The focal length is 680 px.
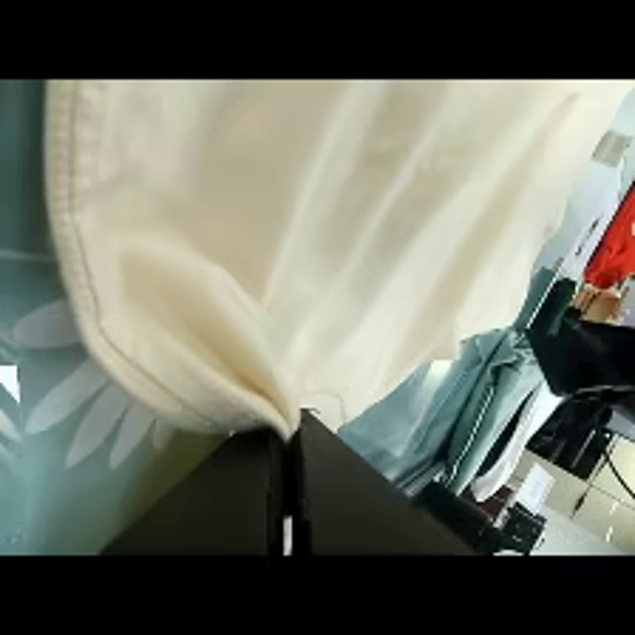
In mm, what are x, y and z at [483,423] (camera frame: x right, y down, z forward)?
(232, 118, 845)

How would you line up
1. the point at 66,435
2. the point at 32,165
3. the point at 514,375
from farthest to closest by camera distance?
the point at 514,375
the point at 66,435
the point at 32,165

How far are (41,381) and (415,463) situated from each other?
0.564 m

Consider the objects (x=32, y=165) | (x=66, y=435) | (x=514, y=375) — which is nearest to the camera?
(x=32, y=165)

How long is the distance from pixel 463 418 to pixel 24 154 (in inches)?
29.30

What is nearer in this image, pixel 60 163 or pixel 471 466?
pixel 60 163

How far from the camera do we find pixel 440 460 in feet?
2.655

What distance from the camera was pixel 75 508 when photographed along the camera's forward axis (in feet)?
0.646

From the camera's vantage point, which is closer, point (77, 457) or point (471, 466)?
point (77, 457)

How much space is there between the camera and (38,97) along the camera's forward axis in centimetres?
12.1

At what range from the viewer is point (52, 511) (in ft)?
0.617

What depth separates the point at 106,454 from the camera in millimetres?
197

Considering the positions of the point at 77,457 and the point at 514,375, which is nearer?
the point at 77,457

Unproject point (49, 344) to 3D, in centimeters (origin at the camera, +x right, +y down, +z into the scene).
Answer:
(-5.6, 0.4, 15.4)

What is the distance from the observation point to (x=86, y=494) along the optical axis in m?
0.199

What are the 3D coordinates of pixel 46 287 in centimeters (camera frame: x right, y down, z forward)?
(-5.3, -0.9, 14.5)

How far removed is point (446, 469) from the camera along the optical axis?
0.826 meters

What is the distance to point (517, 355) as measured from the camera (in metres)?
0.849

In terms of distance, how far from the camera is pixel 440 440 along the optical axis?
0.745 meters

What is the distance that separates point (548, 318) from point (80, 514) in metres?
0.833

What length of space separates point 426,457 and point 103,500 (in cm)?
55.9

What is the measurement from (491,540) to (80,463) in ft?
1.770

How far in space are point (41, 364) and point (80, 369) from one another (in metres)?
0.014
